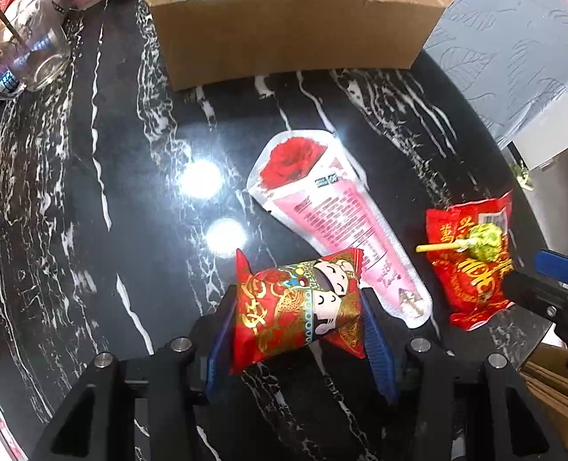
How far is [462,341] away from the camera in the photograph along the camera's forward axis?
163 mm

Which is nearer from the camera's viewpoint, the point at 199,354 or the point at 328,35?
the point at 199,354

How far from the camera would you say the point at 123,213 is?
0.165 m

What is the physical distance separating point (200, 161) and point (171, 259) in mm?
69

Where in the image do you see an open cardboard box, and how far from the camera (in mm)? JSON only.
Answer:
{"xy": [290, 22], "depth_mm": 147}

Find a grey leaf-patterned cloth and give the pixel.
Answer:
(521, 36)

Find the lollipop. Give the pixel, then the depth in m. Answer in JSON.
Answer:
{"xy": [483, 247], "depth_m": 0.140}

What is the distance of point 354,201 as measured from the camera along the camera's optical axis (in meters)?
0.171

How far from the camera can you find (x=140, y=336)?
0.484 ft

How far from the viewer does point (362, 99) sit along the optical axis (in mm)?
204

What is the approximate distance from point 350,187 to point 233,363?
130mm

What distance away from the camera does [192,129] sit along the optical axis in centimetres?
18.4

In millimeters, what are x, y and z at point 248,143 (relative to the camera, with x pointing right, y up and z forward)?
(-26, 61, 185)

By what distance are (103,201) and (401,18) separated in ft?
0.867

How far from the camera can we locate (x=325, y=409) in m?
0.146

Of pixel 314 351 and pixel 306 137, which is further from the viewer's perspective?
pixel 306 137

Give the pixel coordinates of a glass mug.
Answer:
(32,49)

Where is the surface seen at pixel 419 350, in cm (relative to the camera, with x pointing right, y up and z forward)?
(4.1, -3.7, 7.0)

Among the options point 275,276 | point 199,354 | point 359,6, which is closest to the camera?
point 199,354

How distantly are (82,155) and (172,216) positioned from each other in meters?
0.106

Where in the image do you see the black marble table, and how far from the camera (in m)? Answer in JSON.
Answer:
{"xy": [99, 186], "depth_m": 0.167}

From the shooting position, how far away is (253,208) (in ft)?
0.571

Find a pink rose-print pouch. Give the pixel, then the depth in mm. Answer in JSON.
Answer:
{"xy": [335, 223], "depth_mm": 166}
